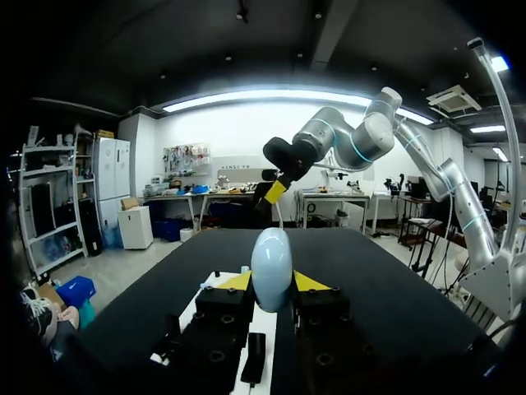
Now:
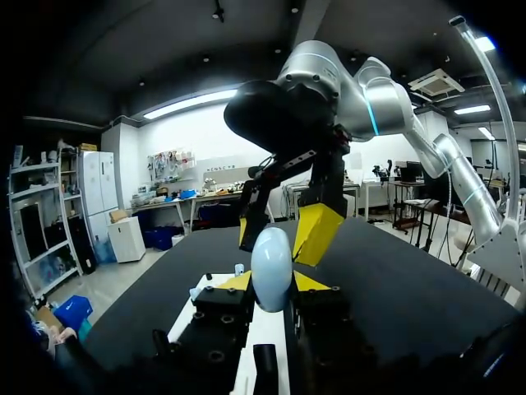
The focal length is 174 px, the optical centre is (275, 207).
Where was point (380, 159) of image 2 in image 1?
[393, 172]
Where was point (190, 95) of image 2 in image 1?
[211, 92]
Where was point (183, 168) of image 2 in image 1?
[198, 163]
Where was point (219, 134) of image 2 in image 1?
[237, 133]
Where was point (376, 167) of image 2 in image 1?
[388, 180]
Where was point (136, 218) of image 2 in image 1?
[146, 207]
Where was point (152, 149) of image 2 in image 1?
[169, 141]
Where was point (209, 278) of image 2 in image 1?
[217, 275]
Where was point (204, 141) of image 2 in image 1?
[221, 139]
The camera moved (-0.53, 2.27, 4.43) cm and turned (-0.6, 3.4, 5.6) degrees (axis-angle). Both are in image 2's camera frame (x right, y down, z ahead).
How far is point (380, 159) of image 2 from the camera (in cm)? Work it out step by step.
In image 1: (393, 172)
Lens distortion: too large to triangulate
Estimated depth ~ 301.2 cm
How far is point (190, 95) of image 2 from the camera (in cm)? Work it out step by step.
In image 1: (211, 92)
Lens distortion: too large to triangulate
Estimated depth ~ 230.6 cm
